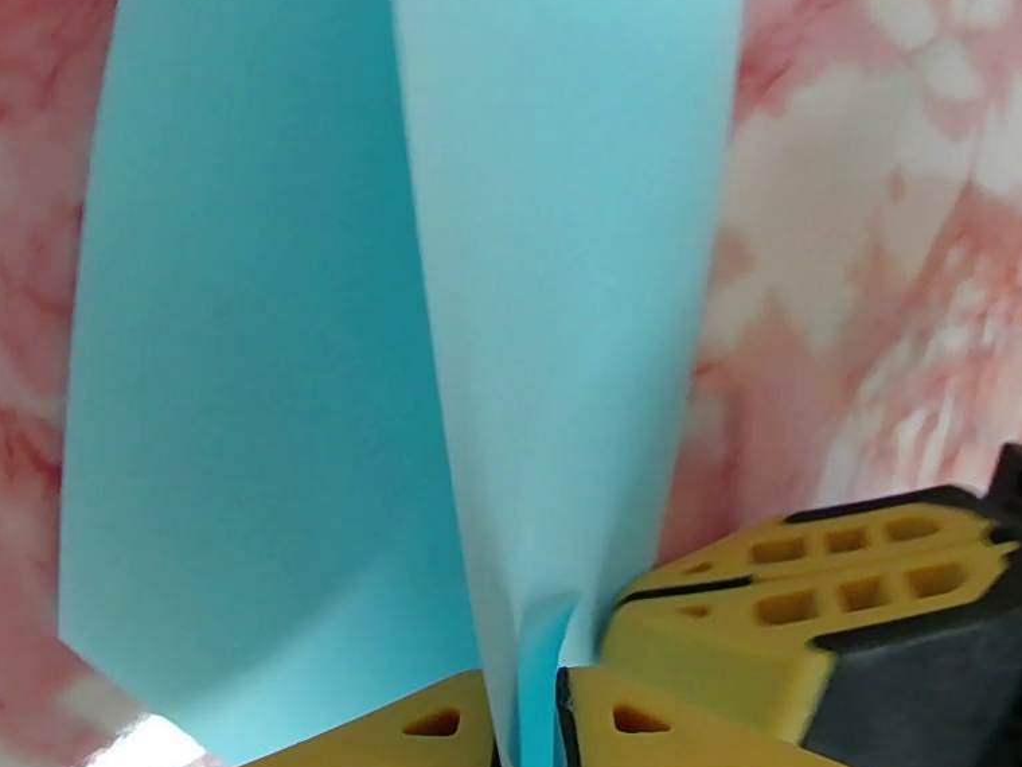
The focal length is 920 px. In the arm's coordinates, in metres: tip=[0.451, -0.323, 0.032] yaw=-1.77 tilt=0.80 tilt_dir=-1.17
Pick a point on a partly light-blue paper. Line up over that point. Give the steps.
Partly light-blue paper: at (279, 486)
Where the gripper would land: (364, 604)
Error right in the image: about -0.011 m
Error up in the image: about 0.018 m
Image right, in the arm's axes = (cos(yaw), sin(yaw)) = (cos(-1.77), sin(-1.77)) = (-0.198, -0.980)
Image up, in the arm's axes = (-sin(yaw), cos(yaw)) = (0.980, -0.198)
Move = error right * image right + error up * image up = -0.011 * (-0.198, -0.980) + 0.018 * (0.980, -0.198) = (0.020, 0.007) m
Target = tip + move = (0.451, -0.323) + (0.020, 0.007) = (0.471, -0.316) m
Length of the move = sqrt(0.020^2 + 0.007^2) = 0.021 m
Lined up before the move (within 0.02 m)? 0.021 >= 0.02, so no
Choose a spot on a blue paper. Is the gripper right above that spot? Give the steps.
Blue paper: at (261, 552)
Where the gripper would land: (364, 604)
Error right in the image: about -0.014 m
Error up in the image: about 0.010 m
Image right, in the arm's axes = (cos(yaw), sin(yaw)) = (cos(-1.77), sin(-1.77)) = (-0.198, -0.980)
Image up, in the arm's axes = (-sin(yaw), cos(yaw)) = (0.980, -0.198)
Move = error right * image right + error up * image up = -0.014 * (-0.198, -0.980) + 0.010 * (0.980, -0.198) = (0.013, 0.012) m
Target = tip + move = (0.451, -0.323) + (0.013, 0.012) = (0.464, -0.311) m
Length of the move = sqrt(0.013^2 + 0.012^2) = 0.018 m
Lined up (within 0.02 m)? 0.018 < 0.02, so yes
